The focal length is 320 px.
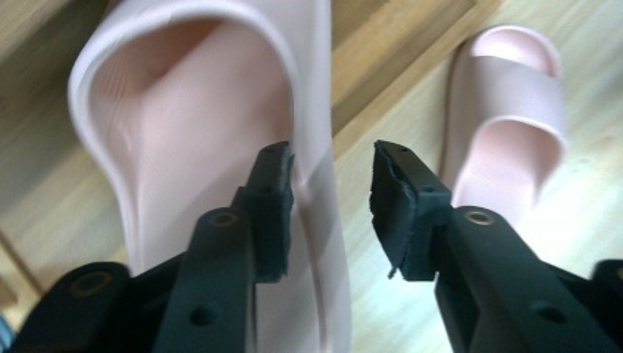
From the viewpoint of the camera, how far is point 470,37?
1.121ft

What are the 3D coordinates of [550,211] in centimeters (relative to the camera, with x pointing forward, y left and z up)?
(33.4, -25.2, -3.6)

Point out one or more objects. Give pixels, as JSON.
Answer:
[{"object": "pink slipper", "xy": [221, 116]}]

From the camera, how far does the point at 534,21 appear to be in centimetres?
36.2

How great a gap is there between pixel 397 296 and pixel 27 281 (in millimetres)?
299

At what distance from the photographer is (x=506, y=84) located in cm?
28.8

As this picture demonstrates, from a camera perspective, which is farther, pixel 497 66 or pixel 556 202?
pixel 556 202

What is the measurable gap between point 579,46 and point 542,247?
22.9 cm

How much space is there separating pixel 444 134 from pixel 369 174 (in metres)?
0.093

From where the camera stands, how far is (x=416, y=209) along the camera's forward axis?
0.079 metres

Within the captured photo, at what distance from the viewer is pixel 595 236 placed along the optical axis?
0.328 m

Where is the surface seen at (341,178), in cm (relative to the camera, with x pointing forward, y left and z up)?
(35.2, -3.3, -0.2)

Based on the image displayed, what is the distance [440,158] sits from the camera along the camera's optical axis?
348 millimetres

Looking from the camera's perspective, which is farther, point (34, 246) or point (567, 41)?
point (567, 41)

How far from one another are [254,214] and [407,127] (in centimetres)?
30.4

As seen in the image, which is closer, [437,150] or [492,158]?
[492,158]

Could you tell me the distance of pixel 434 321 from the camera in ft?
1.075

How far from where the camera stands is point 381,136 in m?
0.355
